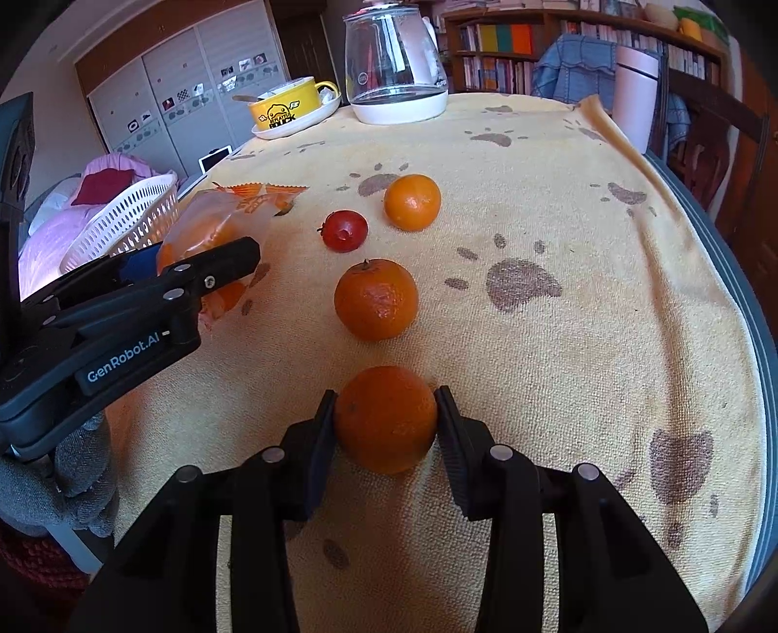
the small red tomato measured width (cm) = 3.0
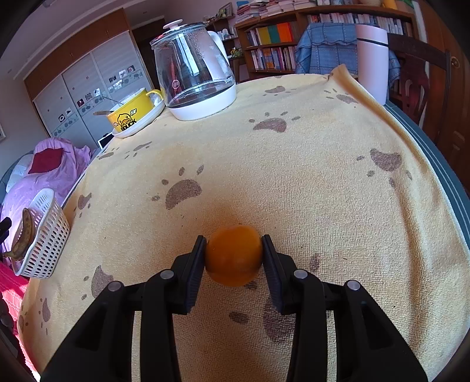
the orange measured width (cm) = 3.3
